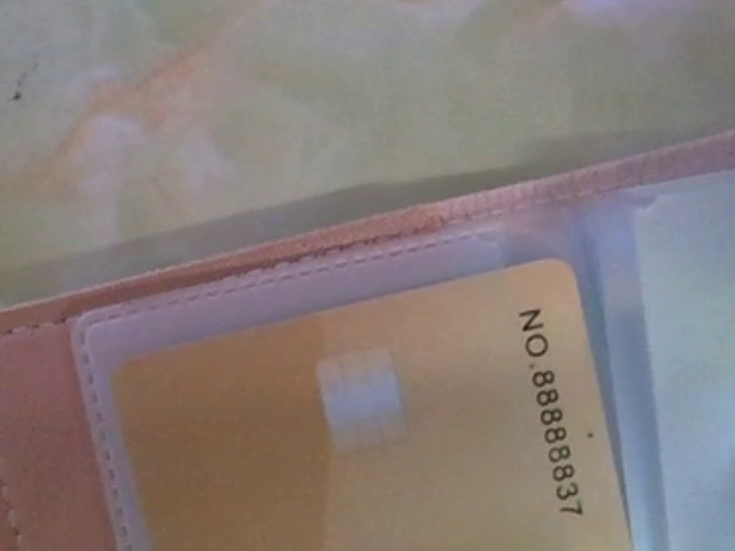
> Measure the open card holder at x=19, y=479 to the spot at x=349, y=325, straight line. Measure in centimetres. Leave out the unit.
4.4
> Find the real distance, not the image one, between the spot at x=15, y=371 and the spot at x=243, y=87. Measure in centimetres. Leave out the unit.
4.4
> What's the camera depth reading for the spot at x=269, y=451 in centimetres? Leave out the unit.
8.8
